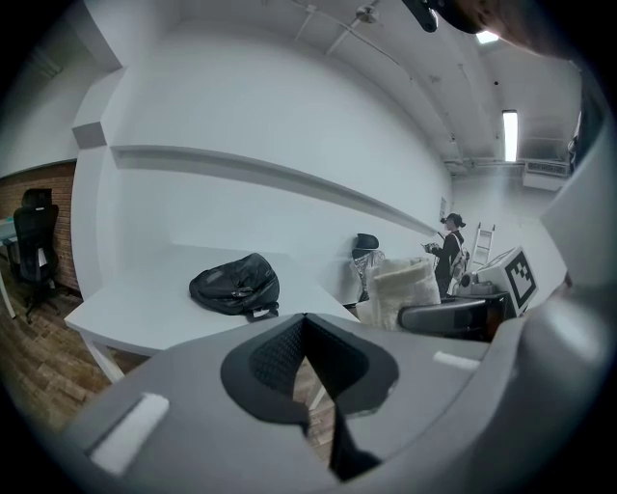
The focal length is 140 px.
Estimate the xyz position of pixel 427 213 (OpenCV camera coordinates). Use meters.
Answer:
(2.081, -0.557, 2.072)

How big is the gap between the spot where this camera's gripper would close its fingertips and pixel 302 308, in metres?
0.48

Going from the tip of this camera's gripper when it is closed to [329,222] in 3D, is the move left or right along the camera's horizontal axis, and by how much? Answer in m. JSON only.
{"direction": "right", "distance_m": 0.216}

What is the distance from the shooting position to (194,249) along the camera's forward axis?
36.60 inches

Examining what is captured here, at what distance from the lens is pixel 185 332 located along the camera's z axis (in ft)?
0.96

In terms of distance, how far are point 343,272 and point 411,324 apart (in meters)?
1.60

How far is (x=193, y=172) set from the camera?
879 millimetres

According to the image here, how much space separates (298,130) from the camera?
3.295 feet

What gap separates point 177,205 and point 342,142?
1522 mm

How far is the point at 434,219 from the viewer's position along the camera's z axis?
223.7cm

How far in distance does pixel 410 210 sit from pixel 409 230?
44.2 cm

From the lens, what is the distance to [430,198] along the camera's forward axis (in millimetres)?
2048

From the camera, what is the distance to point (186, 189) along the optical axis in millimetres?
889

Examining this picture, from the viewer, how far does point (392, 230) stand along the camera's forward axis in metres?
1.92

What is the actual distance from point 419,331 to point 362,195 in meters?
1.50

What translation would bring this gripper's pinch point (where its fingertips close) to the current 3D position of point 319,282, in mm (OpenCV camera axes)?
(128, 349, 1464)

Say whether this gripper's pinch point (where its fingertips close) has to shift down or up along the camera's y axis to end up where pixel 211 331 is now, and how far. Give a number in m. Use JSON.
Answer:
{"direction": "down", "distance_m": 0.187}

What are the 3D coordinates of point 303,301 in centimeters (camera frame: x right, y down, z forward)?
(-1.7, 24.0, 60.3)

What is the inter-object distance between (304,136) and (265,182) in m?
0.50

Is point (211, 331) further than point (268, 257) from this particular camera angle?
No

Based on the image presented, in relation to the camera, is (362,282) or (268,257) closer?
(268,257)

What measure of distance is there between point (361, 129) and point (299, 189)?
95.4cm

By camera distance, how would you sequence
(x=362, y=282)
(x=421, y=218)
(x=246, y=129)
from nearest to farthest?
1. (x=246, y=129)
2. (x=362, y=282)
3. (x=421, y=218)

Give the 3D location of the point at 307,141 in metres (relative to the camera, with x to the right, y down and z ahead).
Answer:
(-0.001, -0.864, 1.053)

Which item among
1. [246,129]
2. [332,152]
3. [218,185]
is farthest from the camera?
[332,152]

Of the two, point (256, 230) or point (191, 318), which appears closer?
point (191, 318)

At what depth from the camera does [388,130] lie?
139.4cm
